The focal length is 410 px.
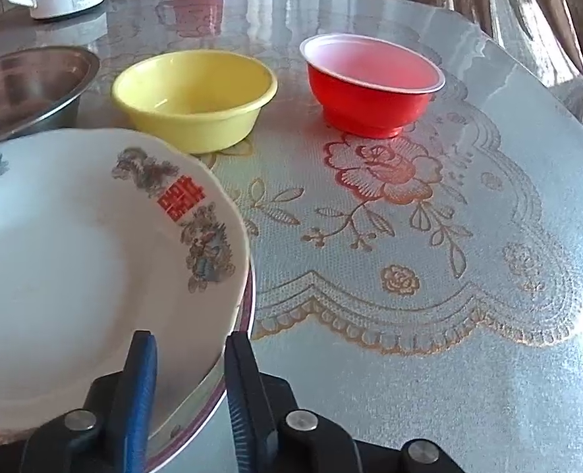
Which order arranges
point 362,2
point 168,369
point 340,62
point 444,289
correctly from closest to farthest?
point 168,369
point 444,289
point 340,62
point 362,2

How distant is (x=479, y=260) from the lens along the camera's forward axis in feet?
0.753

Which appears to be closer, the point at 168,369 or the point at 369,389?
the point at 168,369

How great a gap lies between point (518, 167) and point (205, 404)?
31.7cm

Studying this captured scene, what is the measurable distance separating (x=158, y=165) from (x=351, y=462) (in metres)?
0.169

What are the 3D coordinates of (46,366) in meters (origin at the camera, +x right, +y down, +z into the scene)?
(-0.101, 0.057, 0.142)

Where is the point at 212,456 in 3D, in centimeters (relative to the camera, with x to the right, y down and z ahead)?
(-2.6, 8.5, 13.7)

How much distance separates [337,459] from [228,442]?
0.090 m

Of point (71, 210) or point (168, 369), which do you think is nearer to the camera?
point (168, 369)

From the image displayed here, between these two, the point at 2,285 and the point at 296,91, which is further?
the point at 296,91

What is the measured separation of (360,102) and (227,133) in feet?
0.311

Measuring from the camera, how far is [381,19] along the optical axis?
56.2cm

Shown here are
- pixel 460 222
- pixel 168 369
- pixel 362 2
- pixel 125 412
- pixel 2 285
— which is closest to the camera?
pixel 125 412

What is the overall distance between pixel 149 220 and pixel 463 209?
0.660 ft

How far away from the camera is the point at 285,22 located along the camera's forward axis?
50.1cm

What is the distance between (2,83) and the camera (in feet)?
0.850

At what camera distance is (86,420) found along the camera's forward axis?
68 millimetres

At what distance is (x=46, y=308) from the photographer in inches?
6.23

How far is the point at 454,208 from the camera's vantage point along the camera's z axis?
10.20 inches

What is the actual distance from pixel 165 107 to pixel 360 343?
0.229m

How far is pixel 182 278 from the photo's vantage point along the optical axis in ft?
0.528

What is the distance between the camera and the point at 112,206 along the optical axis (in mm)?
190

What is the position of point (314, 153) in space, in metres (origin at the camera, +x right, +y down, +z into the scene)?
(0.017, -0.058, 0.281)
